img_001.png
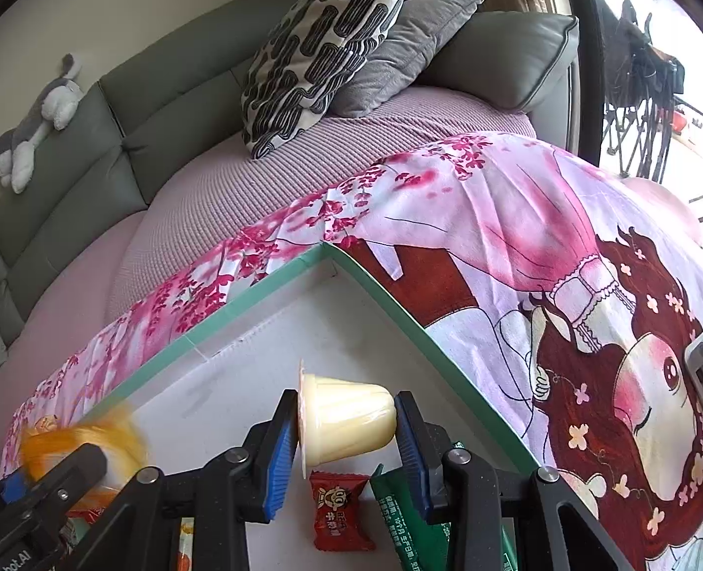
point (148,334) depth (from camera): 25.1 cm.
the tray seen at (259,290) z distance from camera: 20.4 cm.
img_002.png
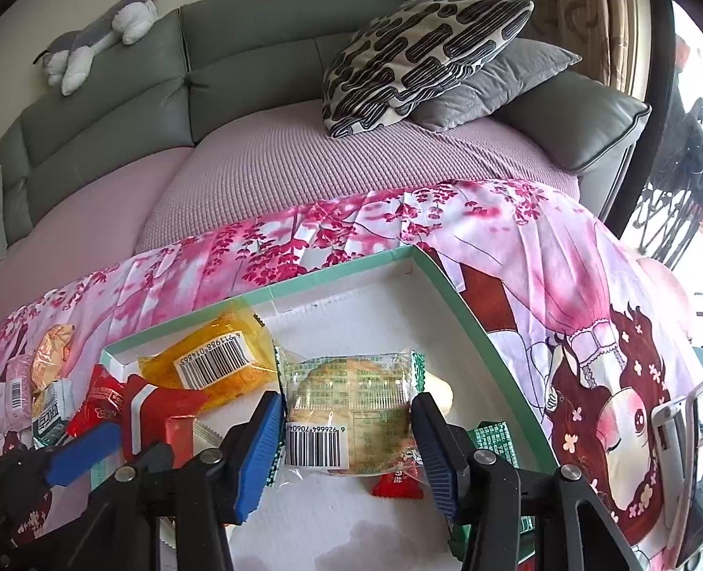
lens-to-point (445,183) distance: 36.9 cm.
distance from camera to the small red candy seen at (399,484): 14.1 cm.
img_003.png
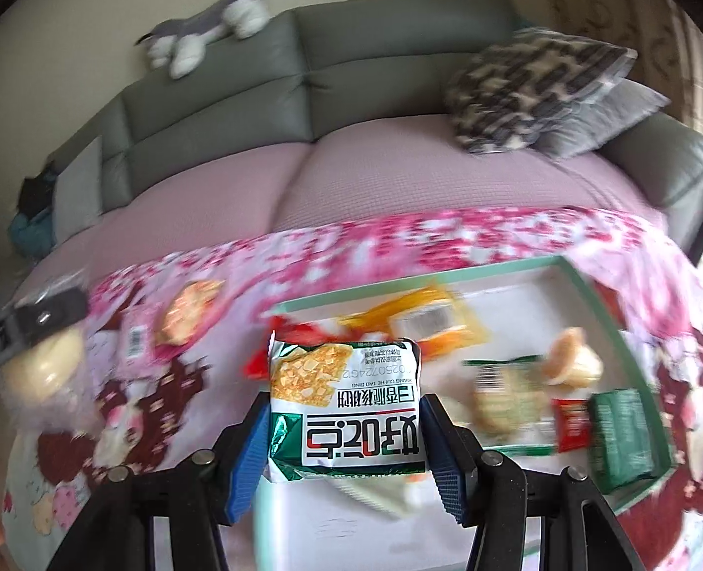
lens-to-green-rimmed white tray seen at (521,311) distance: 25.0 cm.
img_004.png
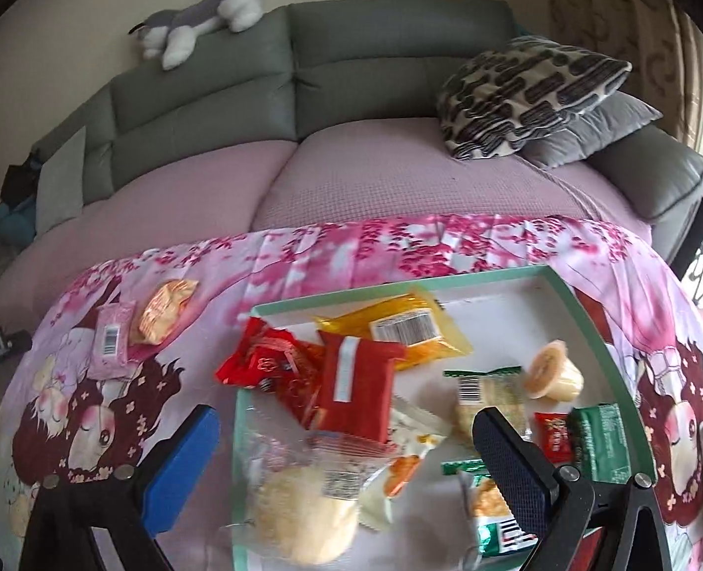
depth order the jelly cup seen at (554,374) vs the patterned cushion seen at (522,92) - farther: The patterned cushion.
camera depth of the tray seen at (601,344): 19.0 cm.
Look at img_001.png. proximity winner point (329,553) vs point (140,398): Point (329,553).
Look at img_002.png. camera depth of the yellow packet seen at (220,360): 16.8 cm.
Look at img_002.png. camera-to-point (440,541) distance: 12.1 cm.
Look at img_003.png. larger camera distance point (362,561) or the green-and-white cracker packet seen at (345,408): Point (362,561).
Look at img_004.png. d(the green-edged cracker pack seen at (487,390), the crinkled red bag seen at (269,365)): 15.3 cm.
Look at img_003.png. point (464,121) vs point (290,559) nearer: Point (290,559).
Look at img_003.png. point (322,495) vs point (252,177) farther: Point (252,177).
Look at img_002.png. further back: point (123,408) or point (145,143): Point (145,143).
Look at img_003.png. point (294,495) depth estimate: 17.2 cm.
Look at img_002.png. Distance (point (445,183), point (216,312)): 31.0 cm.
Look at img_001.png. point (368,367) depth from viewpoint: 16.7 cm.
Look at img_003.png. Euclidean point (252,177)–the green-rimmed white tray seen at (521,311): 62.7 cm.
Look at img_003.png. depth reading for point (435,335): 20.6 cm.
